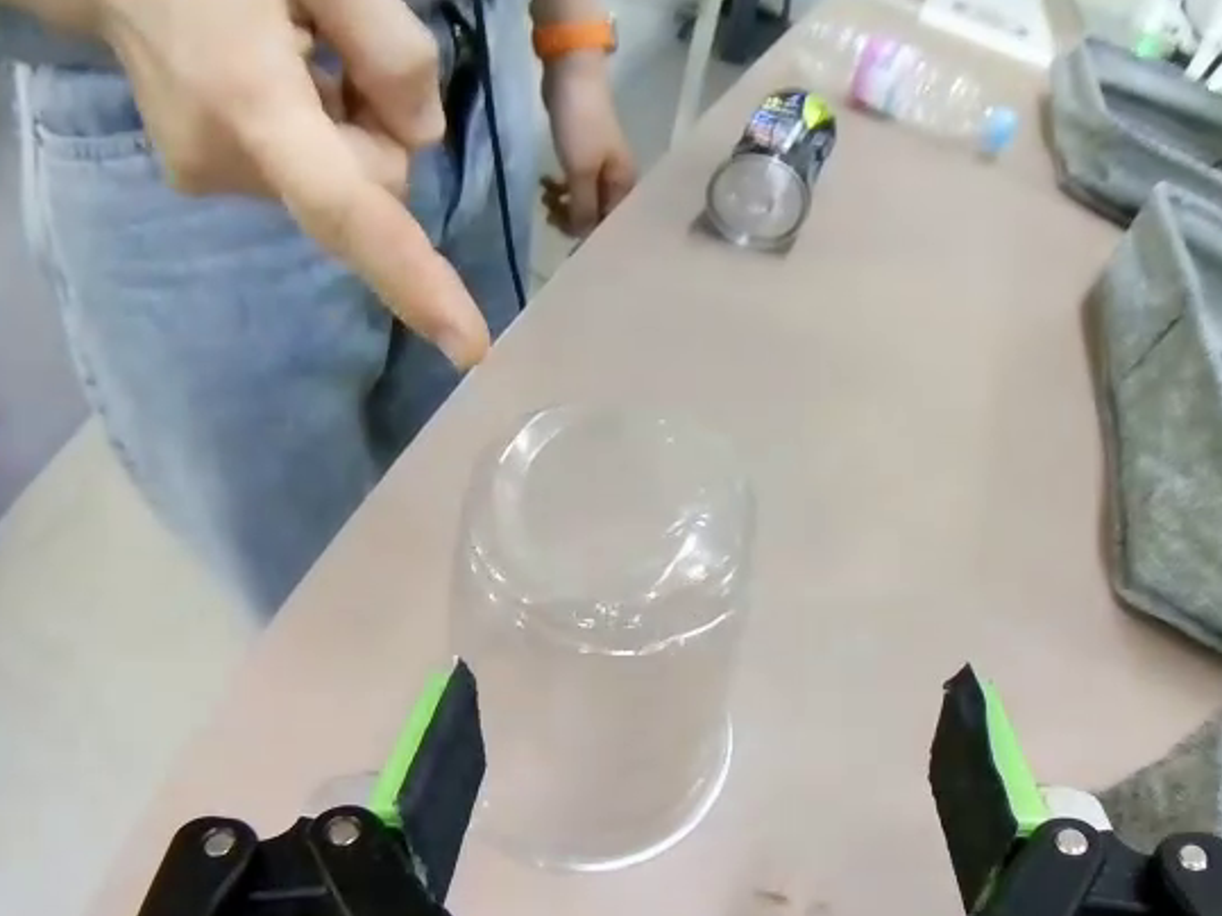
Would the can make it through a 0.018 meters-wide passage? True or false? false
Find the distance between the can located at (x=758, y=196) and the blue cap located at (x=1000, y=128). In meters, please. 0.258 meters
